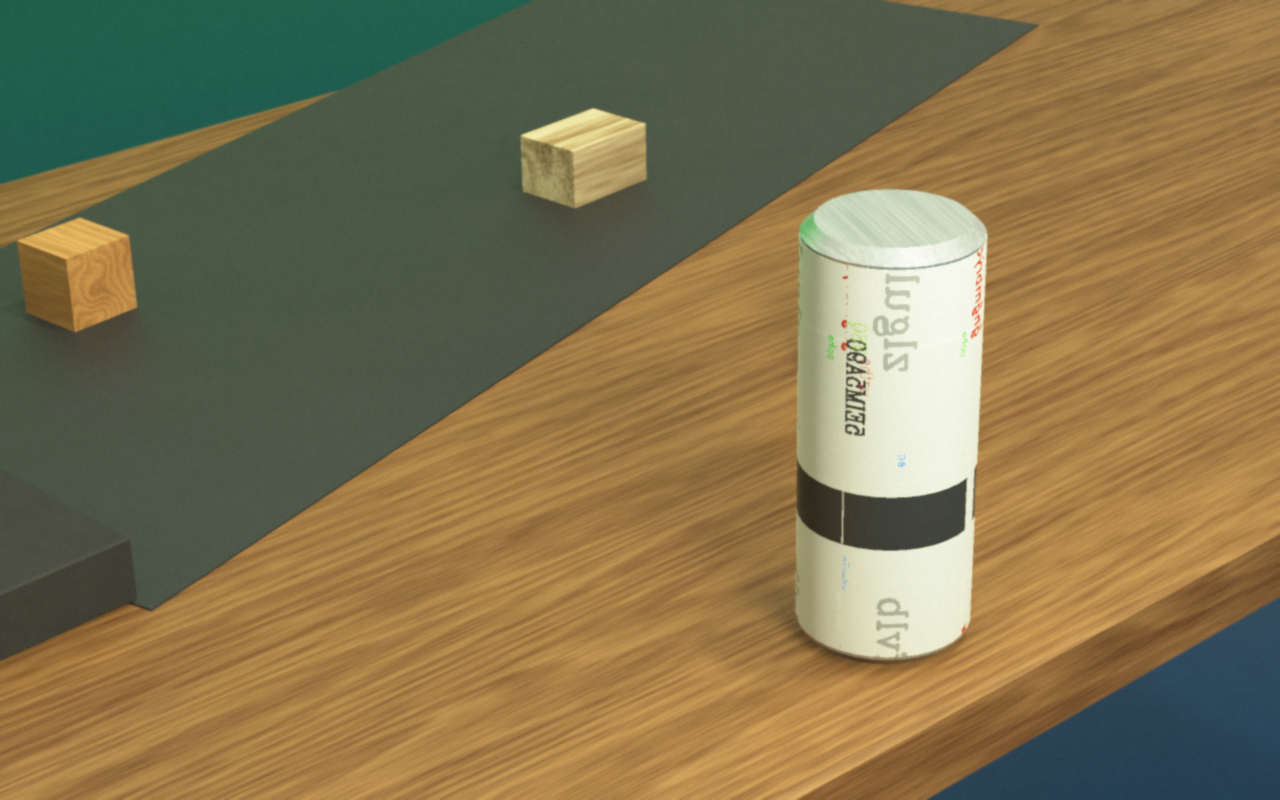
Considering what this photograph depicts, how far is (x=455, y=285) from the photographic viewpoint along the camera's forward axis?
1019mm

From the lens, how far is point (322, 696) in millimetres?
744

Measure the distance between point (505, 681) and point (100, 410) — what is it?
0.24 meters

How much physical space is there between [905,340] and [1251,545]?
0.18 metres

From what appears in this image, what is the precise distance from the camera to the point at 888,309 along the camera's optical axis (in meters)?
0.70

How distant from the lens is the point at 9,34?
408.6cm

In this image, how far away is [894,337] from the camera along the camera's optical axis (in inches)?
27.71

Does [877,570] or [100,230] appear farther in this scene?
[100,230]

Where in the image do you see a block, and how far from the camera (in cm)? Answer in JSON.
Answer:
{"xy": [583, 157], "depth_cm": 108.8}

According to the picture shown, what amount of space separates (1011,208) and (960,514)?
37.2cm

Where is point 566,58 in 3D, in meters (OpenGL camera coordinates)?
(-0.037, 0.173, -1.281)

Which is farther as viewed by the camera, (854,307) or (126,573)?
(126,573)

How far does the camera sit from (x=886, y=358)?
70.7 cm

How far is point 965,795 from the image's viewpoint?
2.12 m

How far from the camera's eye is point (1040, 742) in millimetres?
2188

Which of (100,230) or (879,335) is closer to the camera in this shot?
(879,335)

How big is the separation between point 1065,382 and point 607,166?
26.1 cm

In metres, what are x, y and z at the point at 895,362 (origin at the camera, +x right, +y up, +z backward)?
(0.071, 0.010, -0.707)
